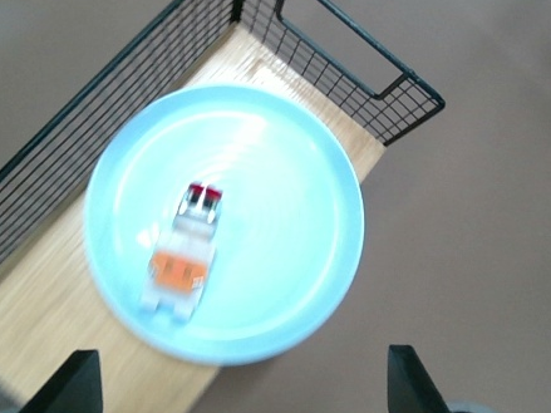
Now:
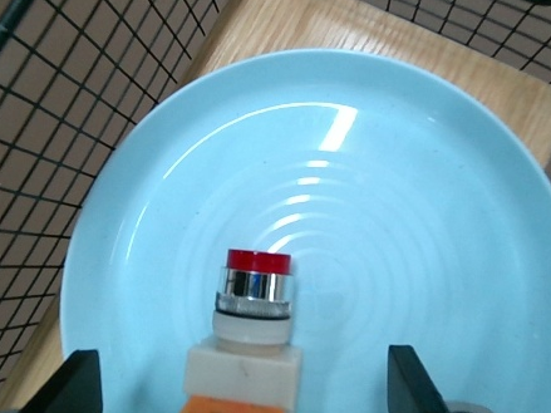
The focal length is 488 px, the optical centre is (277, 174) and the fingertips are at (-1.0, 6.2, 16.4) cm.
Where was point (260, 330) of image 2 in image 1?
[200, 226]
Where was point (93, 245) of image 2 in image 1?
[111, 163]
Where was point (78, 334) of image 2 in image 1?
[95, 210]
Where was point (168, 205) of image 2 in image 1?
[158, 150]
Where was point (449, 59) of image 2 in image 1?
[328, 111]
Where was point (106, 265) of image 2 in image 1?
[115, 176]
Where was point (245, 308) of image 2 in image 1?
[194, 214]
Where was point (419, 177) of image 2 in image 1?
[298, 169]
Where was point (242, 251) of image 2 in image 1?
[197, 186]
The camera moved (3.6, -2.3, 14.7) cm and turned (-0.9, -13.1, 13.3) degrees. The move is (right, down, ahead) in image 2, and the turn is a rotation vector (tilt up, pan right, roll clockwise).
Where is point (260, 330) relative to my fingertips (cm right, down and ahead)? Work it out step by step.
In image 1: (200, 226)
Lens distortion: small
Corrected for the turn = (200, 226) rotated by (0.9, 13.1, -13.3) degrees = (324, 221)
Shift in y = 221 - 330 = -109 px
Pixels from centre = 221 - 174 = 47 px
Depth = (focal length * move down - pixels from centre * move ahead) / shift = (488 * (-2.3) - 47 * 14.7) / (-109) = (-1122.4 - 690.9) / (-109) = -1813.3 / (-109) = 16.6 cm
Right of the camera = (x - centre x) * depth / focal length = (260 - 277) * 16.6 / 488 = -0.6 cm
Down from the camera = (y - centre y) * depth / focal length = (330 - 174) * 16.6 / 488 = 5.3 cm
Offset = (right, down, depth) - fingertips = (-0.6, 5.3, 16.6) - (-1.0, 6.2, 16.4) = (0.4, -0.9, 0.2) cm
Between the fingers? yes
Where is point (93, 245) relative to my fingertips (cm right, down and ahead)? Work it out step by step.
In image 1: (111, 163)
Lens distortion: small
Corrected for the turn = (111, 163) rotated by (0.9, 13.1, -13.3) degrees = (228, 180)
Shift in x = 228 - 93 = 135 px
Pixels from centre = 228 - 277 = -49 px
Depth = (focal length * move right - pixels from centre * move ahead) / shift = (488 * 3.6 - (-49) * 14.7) / 135 = (1756.8 - (-720.3)) / 135 = 2477.1 / 135 = 18.3 cm
Right of the camera = (x - centre x) * depth / focal length = (93 - 277) * 18.3 / 488 = -6.9 cm
Down from the camera = (y - centre y) * depth / focal length = (245 - 174) * 18.3 / 488 = 2.7 cm
Offset = (right, down, depth) - fingertips = (-6.9, 2.7, 18.3) - (-1.0, 6.2, 16.4) = (-5.9, -3.5, 1.9) cm
Between the fingers? no
